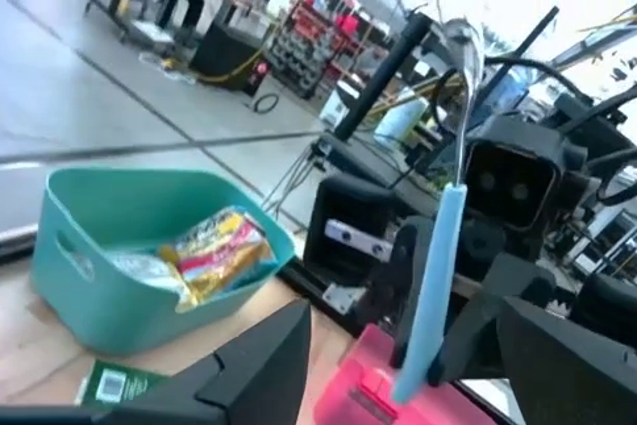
In the real world, how wide is the teal bin?
27.6 cm.
Estimate the camera's range to the Beef Flavor ramen packet at (220, 255).
57.5 cm.
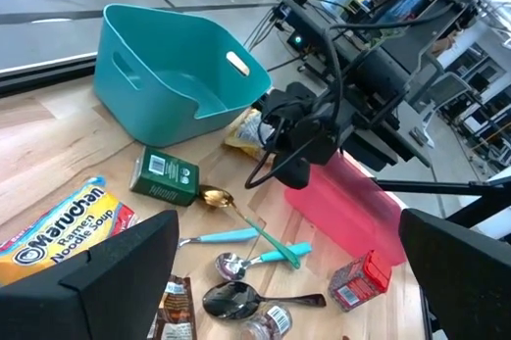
In the real world, how wide is the small green box?
6.0 cm.
Estimate the camera's range to the small green box.
40.7 cm.
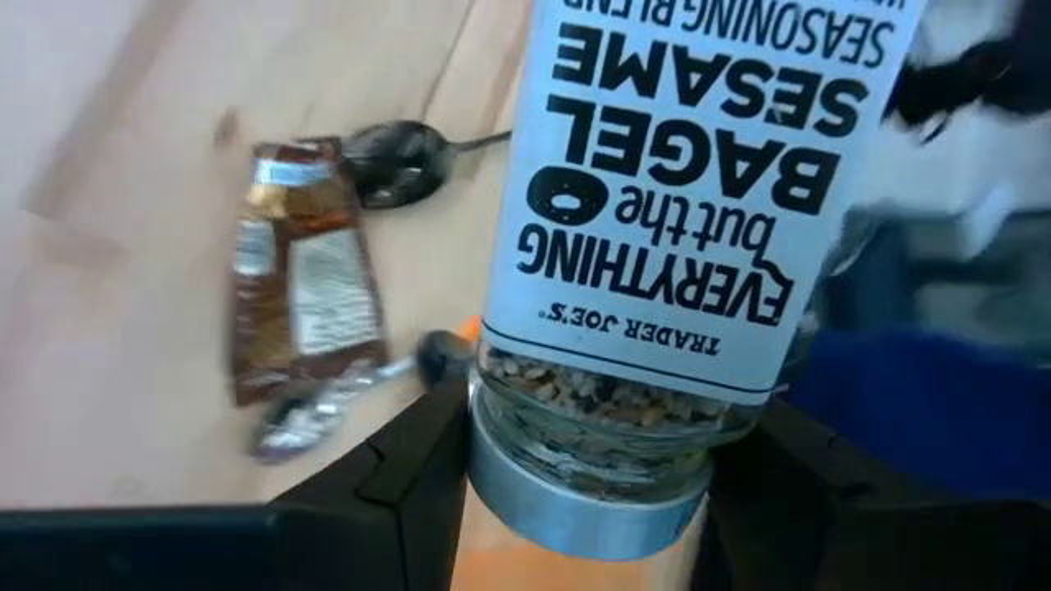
In the real world, how wide is the brown snack bar?
6.5 cm.
Estimate the camera's range to the brown snack bar.
26.3 cm.
